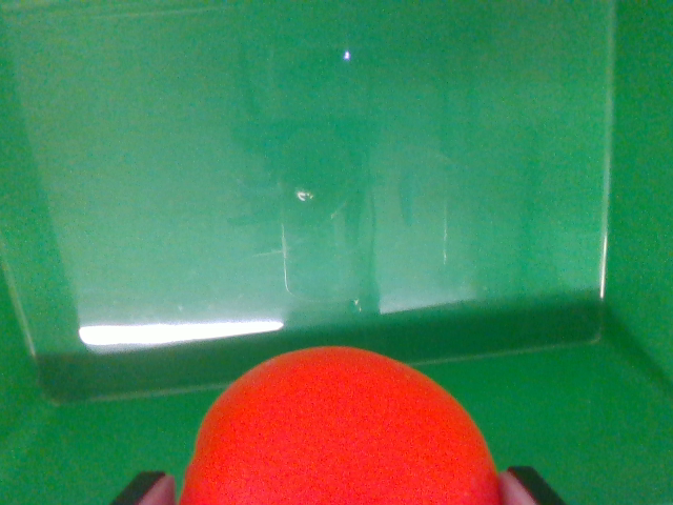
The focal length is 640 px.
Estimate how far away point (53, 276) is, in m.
0.361
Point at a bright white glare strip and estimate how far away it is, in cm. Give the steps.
Location: (179, 334)
Edge pixels: (79, 336), (274, 330)
Size in pixels = √((274 - 79)² + (336 - 330)²) = 195 px
True size ≈ 11.2 cm
Distance = focal length × true size / size in pixels = 640 × 11.2 / 195 = 36.8 cm
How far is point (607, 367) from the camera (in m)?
0.378
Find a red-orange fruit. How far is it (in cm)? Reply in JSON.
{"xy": [339, 431], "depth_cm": 12.0}
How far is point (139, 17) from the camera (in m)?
0.322
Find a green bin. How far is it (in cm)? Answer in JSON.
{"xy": [631, 209], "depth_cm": 35.4}
